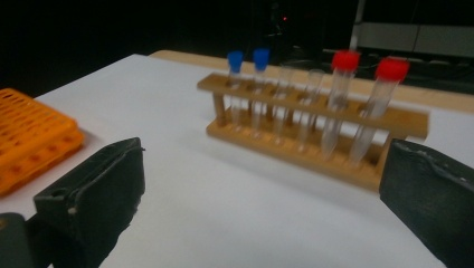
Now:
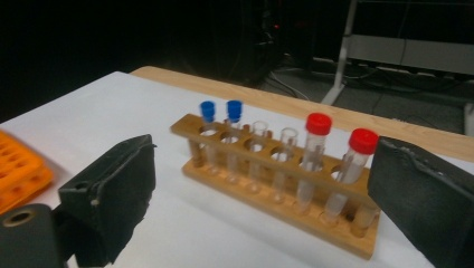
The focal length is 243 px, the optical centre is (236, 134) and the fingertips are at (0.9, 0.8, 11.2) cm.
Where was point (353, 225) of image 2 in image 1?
[377, 168]
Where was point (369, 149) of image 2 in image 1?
[396, 77]
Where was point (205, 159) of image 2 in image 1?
[229, 119]
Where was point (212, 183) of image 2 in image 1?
[237, 140]
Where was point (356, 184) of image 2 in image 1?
[383, 117]
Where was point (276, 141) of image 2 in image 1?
[301, 89]
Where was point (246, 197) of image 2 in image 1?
[270, 149]
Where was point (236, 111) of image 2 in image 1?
[262, 59]
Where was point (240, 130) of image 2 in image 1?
[266, 81]
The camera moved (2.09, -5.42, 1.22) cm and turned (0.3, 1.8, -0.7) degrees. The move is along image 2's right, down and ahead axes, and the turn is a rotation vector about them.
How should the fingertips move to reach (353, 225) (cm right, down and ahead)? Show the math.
Match in image 1: (377, 168)
Lens distortion: small
Without the rotation = (377, 168) rotated by (-0.3, -1.8, 0.7) degrees = (367, 170)
Shift in y = 170 - 225 = -55 px
Pixels from centre = 170 - 134 = 36 px
Depth = (focal length * move down - pixels from centre * move ahead) / shift = (243 * (-5.42) - 36 * 1.22) / (-55) = (-1317.06 - 43.92) / (-55) = -1360.98 / (-55) = 24.7 cm
Right of the camera: about 12.1 cm
Down from the camera: about 9.3 cm
Offset = (right, down, depth) - fingertips = (12.1, 9.3, 24.7) - (0.9, 0.8, 11.2) = (11.2, 8.5, 13.5) cm
Between the fingers? no
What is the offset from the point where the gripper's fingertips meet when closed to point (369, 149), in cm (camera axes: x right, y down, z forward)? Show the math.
Match in image 1: (396, 77)
Lens distortion: small
Without the rotation = (396, 77) rotated by (-0.3, -1.8, 0.7) degrees = (386, 81)
Shift in y = 81 - 149 = -68 px
Pixels from centre = 81 - 134 = -53 px
Depth = (focal length * move down - pixels from centre * move ahead) / shift = (243 * (-5.42) - (-53) * 1.22) / (-68) = (-1317.06 - (-64.66)) / (-68) = -1252.4 / (-68) = 18.4 cm
Right of the camera = (x - centre x) * depth / focal length = (369 - 236) * 18.4 / 243 = 10.1 cm
Down from the camera = (y - centre y) * depth / focal length = (149 - 134) * 18.4 / 243 = 1.1 cm
Offset = (right, down, depth) - fingertips = (10.1, 1.1, 18.4) - (0.9, 0.8, 11.2) = (9.2, 0.3, 7.2) cm
Between the fingers? no
